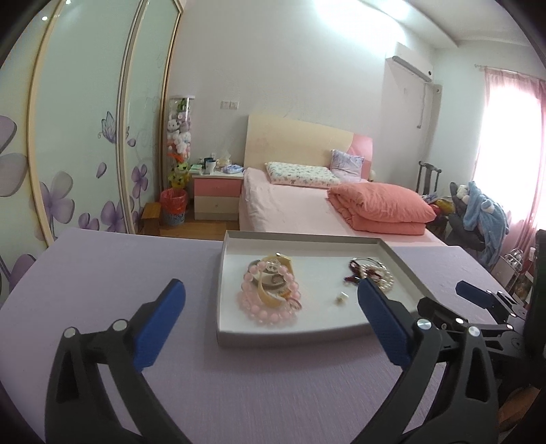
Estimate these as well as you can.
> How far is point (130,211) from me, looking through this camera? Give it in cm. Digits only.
127
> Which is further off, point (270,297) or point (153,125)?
point (153,125)
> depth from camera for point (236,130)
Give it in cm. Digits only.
195
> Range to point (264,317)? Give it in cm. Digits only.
24
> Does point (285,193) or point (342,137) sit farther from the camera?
point (342,137)
